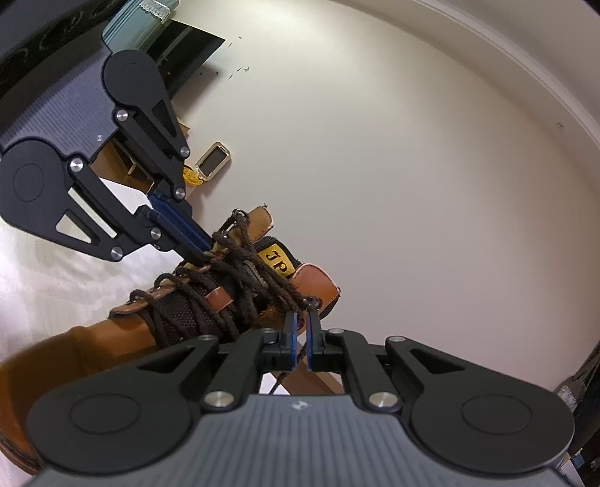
<question>Which one is closer up, the point at (345, 152) or the point at (207, 91)?</question>
<answer>The point at (345, 152)</answer>
<question>Do you think the point at (413, 96) or the point at (301, 103) is closer to the camera?</question>
<answer>The point at (413, 96)</answer>
<question>I want to know how far the point at (256, 179) is from the camera.</question>
<answer>Approximately 1.94 metres</answer>
<question>Based on this photo, what's the distance between the point at (345, 152) and the point at (301, 103)?</question>
<answer>Approximately 0.53 metres</answer>
<question>What's the z-distance of the point at (318, 100) from the camera?</question>
<answer>Approximately 1.80 metres</answer>
<question>Give me the range from the camera to the point at (315, 105).</question>
<answer>Approximately 1.81 metres</answer>
